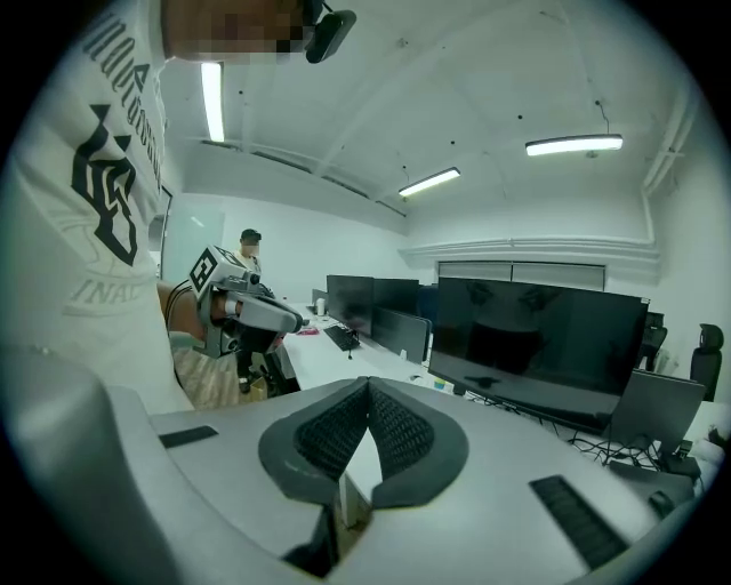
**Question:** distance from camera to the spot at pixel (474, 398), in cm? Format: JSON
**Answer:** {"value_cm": 56.0}

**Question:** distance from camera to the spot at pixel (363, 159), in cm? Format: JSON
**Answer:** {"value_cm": 289.5}

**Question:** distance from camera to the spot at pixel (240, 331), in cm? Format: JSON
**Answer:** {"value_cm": 23.1}

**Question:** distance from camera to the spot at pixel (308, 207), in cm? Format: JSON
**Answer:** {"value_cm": 320.4}

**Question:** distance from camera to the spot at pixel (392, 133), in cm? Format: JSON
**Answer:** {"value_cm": 215.6}

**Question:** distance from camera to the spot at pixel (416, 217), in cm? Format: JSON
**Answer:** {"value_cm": 440.2}

